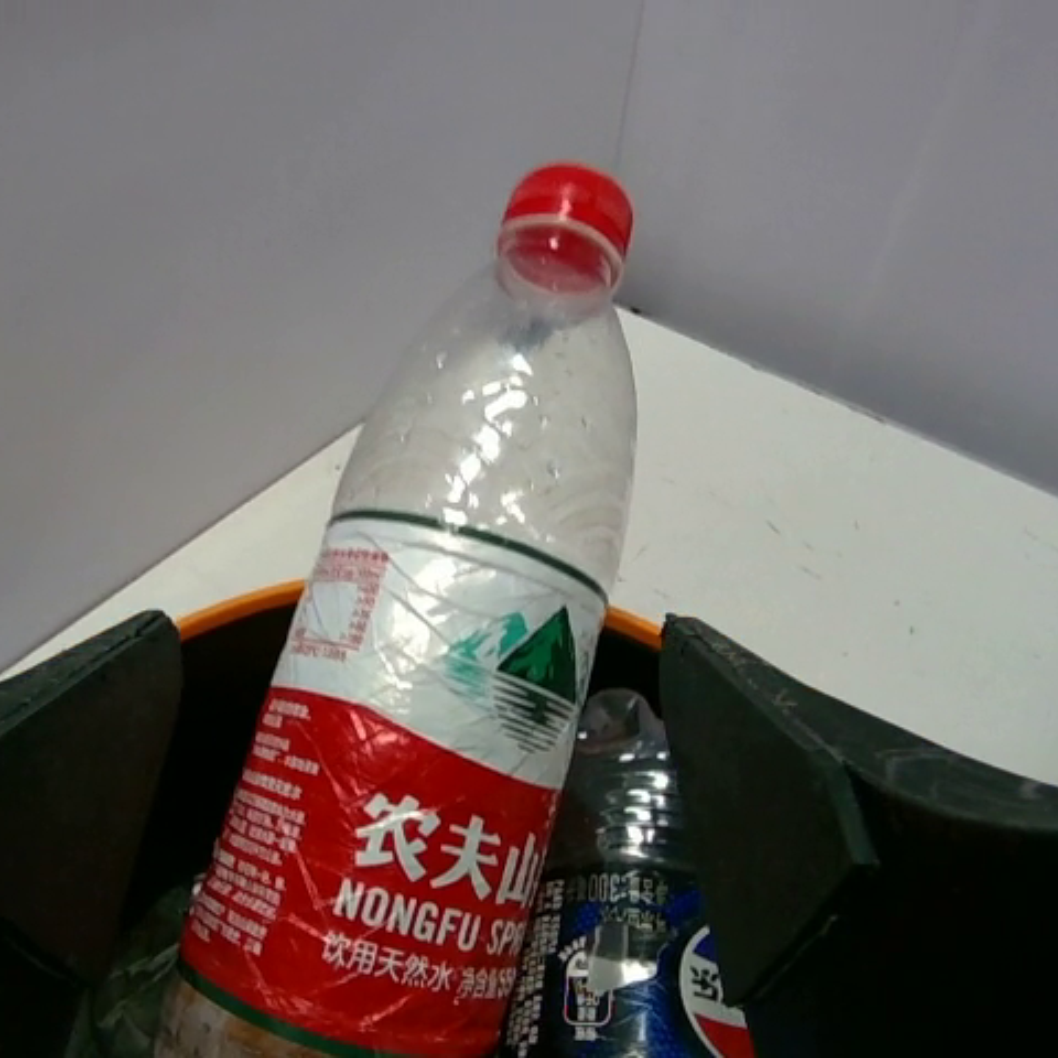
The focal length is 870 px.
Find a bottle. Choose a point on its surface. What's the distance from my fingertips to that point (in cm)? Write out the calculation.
Where the fingertips would meet: pixel (415, 634), depth ≈ 14.9 cm
Bottle: pixel (362, 909), depth ≈ 14.2 cm
Forward = object depth - fingertip depth = 14.2 - 14.9 = -0.7 cm
Right of the fingertips ≈ -0.8 cm
Down from the fingertips ≈ 4.4 cm
Straight-line distance = sqrt(forward^2 + right^2 + down^2) = sqrt((-0.7)^2 + (-0.8)^2 + 4.4^2) = 4.5 cm
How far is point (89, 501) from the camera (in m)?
0.492
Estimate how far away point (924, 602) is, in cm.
55.2
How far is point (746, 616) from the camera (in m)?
0.542
